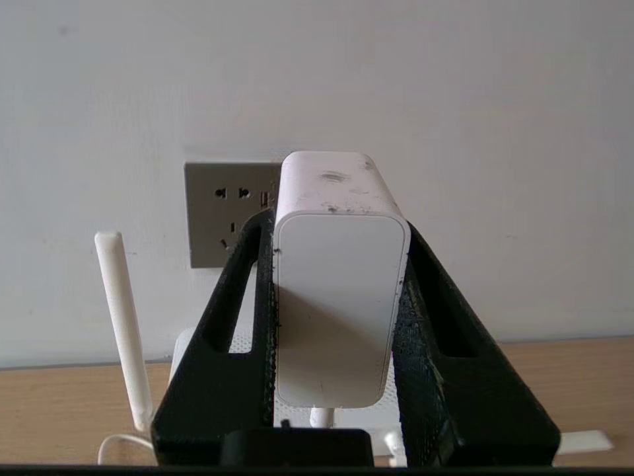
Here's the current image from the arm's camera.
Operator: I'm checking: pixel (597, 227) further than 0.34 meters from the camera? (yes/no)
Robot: Yes.
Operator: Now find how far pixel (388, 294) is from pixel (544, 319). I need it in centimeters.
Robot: Somewhere around 45.3 centimeters.
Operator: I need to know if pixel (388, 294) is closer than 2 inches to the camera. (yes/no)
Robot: No.
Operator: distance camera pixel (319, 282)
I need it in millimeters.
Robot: 98 millimeters, roughly.
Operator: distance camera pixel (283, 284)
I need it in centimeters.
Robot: Its depth is about 9.8 centimeters.
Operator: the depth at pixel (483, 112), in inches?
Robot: Close to 13.8 inches.
